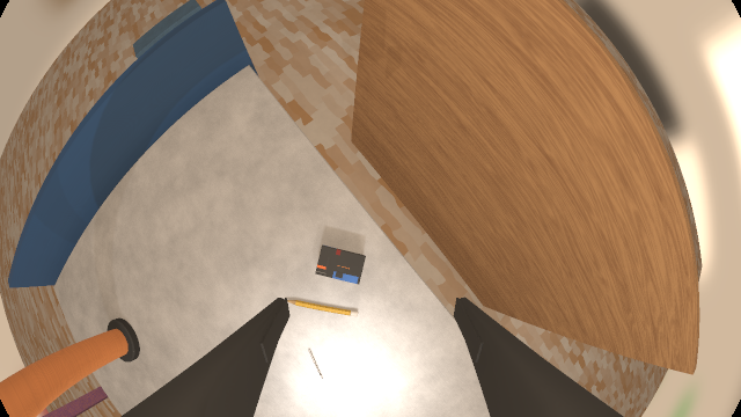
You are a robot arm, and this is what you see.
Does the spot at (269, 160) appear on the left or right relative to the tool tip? Left
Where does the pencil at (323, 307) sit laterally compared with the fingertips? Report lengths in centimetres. Left by 7.0 centimeters
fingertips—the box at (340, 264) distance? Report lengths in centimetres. Approximately 25.2 centimeters
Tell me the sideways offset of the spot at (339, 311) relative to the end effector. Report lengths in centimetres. Left by 4.6 centimeters
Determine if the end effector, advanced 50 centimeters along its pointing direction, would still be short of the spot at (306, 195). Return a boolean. False
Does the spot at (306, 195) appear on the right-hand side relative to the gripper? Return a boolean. False
